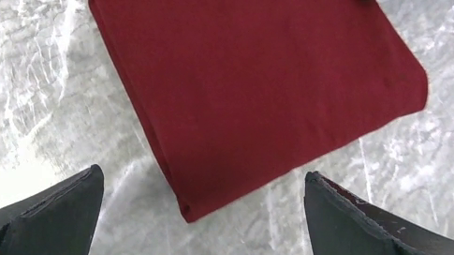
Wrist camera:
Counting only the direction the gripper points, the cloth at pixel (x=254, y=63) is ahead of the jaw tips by 0.162m.
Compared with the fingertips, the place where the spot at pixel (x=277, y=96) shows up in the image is higher.
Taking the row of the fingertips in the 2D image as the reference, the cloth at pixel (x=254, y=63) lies above it.
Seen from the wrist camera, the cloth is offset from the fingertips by 0.035m to the right.
